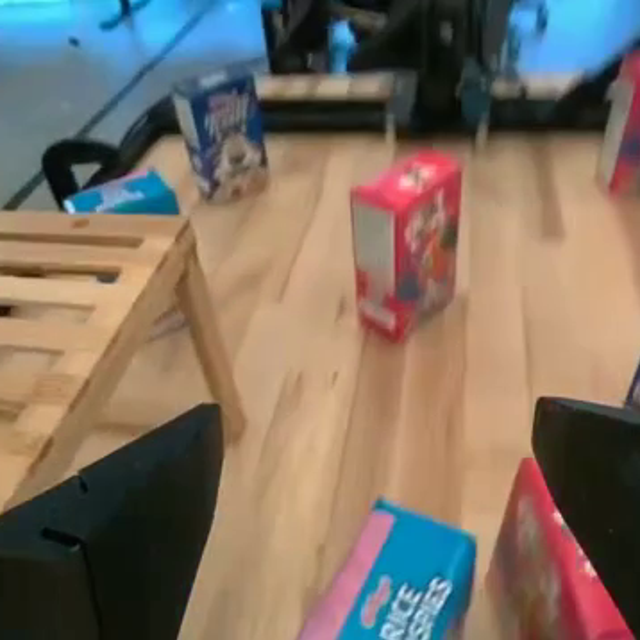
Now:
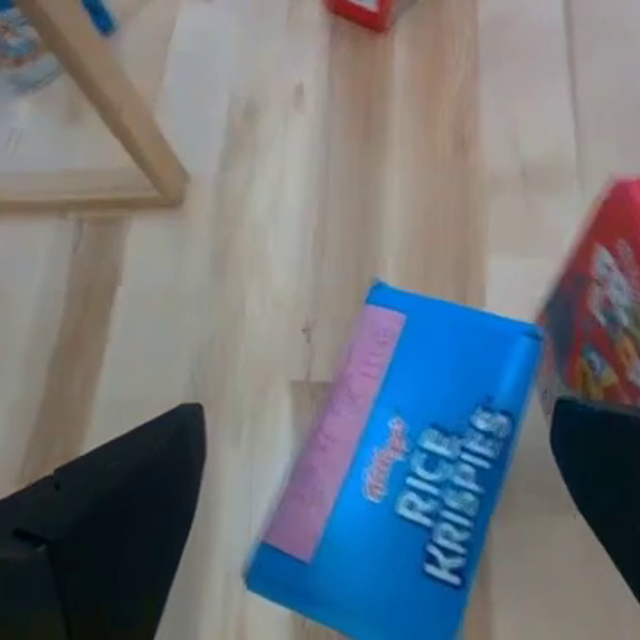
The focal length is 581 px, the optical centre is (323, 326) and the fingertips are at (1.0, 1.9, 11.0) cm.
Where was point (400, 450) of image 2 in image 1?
[385, 596]
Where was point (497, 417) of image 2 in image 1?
[444, 583]
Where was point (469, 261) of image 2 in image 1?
[449, 508]
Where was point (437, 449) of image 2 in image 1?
[406, 598]
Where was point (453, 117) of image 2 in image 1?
[445, 408]
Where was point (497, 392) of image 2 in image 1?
[447, 568]
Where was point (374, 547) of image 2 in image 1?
out of view
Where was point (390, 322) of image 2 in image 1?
[386, 520]
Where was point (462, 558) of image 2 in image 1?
out of view
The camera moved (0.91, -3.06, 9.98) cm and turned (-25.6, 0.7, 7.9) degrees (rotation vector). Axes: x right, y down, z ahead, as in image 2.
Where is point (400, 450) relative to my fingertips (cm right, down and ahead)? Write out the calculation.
Match in image 1: (385, 596)
Lens distortion: small
Without the rotation = (385, 596) rotated by (25.6, -0.7, -7.9) degrees = (389, 310)
Shift in y = 310 - 450 = -140 px
Pixels from centre = 310 - 326 = -16 px
Depth = (focal length · move down - pixels from centre · move ahead) / shift = (581 · (-3.06) - (-16) · 9.98) / (-140) = (-1777.86 - (-159.68)) / (-140) = -1618.18 / (-140) = 11.6 cm
Right of the camera = (x - centre x) · depth / focal length = (400 - 323) · 11.6 / 581 = 1.5 cm
Down from the camera = (y - centre y) · depth / focal length = (450 - 326) · 11.6 / 581 = 2.5 cm
From the fingertips = (right, down, depth) - fingertips = (1.5, 2.5, 11.6) - (1.0, 1.9, 11.0) = (0.5, 0.6, 0.6) cm
Would closing now pinch that exact spot? yes
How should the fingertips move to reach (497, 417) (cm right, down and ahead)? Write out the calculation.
Match in image 1: (444, 583)
Lens distortion: small
Without the rotation = (444, 583) rotated by (25.6, -0.7, -7.9) degrees = (441, 292)
Shift in y = 292 - 417 = -125 px
Pixels from centre = 292 - 326 = -34 px
Depth = (focal length · move down - pixels from centre · move ahead) / shift = (581 · (-3.06) - (-34) · 9.98) / (-125) = (-1777.86 - (-339.32)) / (-125) = -1438.54 / (-125) = 11.5 cm
Right of the camera = (x - centre x) · depth / focal length = (497 - 323) · 11.5 / 581 = 3.4 cm
Down from the camera = (y - centre y) · depth / focal length = (417 - 326) · 11.5 / 581 = 1.8 cm
From the fingertips = (right, down, depth) - fingertips = (3.4, 1.8, 11.5) - (1.0, 1.9, 11.0) = (2.4, -0.1, 0.5) cm
Would closing now pinch that exact spot? maybe
